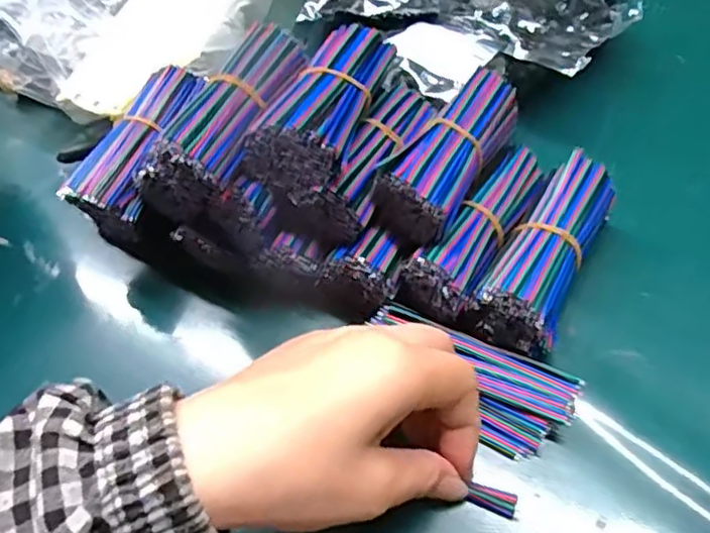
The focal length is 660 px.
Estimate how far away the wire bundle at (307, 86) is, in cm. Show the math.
Edge pixels: (373, 28), (283, 132)
Physical span: about 6.9 cm
Apparent span = sqrt((373 - 283)^2 + (132 - 28)^2) = 138 px
Depth = focal length * physical span / apparent span = 660 * 6.9 / 138 = 33.0 cm
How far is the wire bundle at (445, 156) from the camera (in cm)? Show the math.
Edge pixels: (497, 72), (390, 233)
Physical span: about 9.9 cm
Apparent span = sqrt((497 - 390)^2 + (233 - 72)^2) = 193 px
Depth = focal length * physical span / apparent span = 660 * 9.9 / 193 = 33.9 cm
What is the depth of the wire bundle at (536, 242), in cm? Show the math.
Edge pixels: (580, 148), (497, 346)
Physical span: about 10.9 cm
Apparent span = sqrt((580 - 497)^2 + (346 - 148)^2) = 215 px
Depth = focal length * physical span / apparent span = 660 * 10.9 / 215 = 33.5 cm
